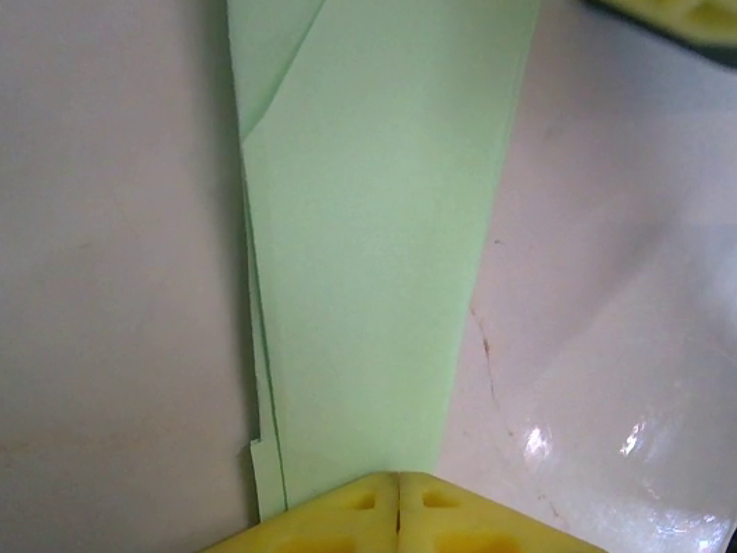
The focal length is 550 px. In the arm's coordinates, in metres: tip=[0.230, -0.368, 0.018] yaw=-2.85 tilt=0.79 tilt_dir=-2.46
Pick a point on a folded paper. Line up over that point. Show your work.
Folded paper: at (375, 244)
Spot straight below the gripper: (388, 496)
Gap right in the picture ~ -0.003 m
Gap up in the picture ~ 0.044 m
Picture right, in the arm's axes = (cos(yaw), sin(yaw)) = (cos(-2.85), sin(-2.85)) = (-0.958, -0.287)
Picture up, in the arm's axes = (-sin(yaw), cos(yaw)) = (0.287, -0.958)
Move = gap right * picture right + gap up * picture up = -0.003 * (-0.958, -0.287) + 0.044 * (0.287, -0.958) = (0.016, -0.041) m
New position = tip + move = (0.230, -0.368) + (0.016, -0.041) = (0.246, -0.409) m
Distance to move = sqrt(0.016**2 + (-0.041)**2) = 0.044 m
Lined up to begin with (within 0.02 m)? 0.044 >= 0.02, so no
